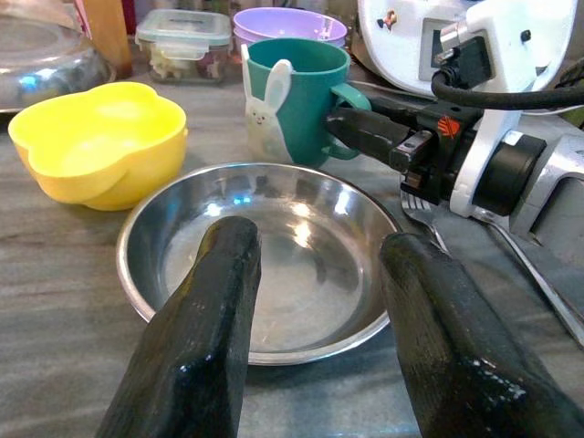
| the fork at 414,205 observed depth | 30 centimeters |
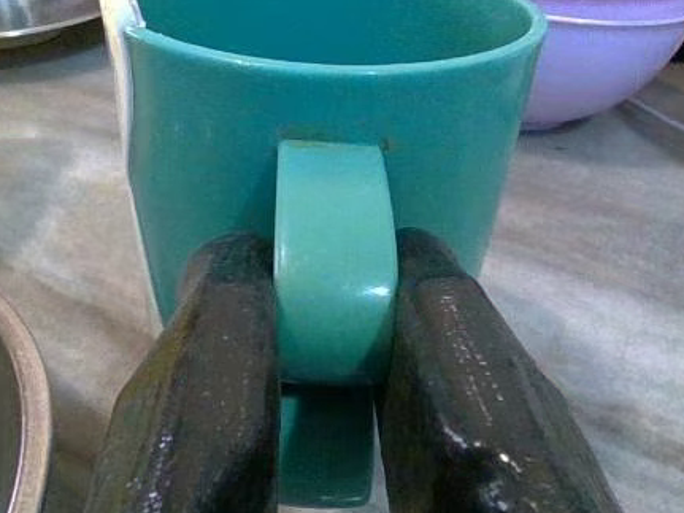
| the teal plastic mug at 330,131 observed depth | 10 centimeters |
